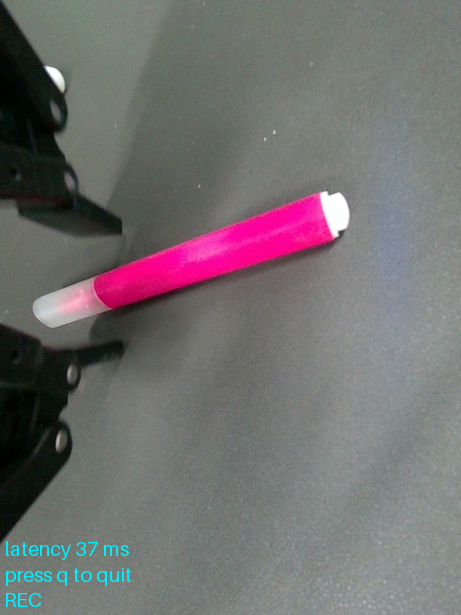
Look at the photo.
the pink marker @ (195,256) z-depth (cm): 13.2
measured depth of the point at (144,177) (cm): 16.2
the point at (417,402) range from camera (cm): 10.6
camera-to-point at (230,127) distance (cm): 14.7
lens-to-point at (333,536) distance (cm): 11.0
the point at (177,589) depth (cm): 12.8
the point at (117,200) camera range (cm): 16.7
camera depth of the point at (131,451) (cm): 14.4
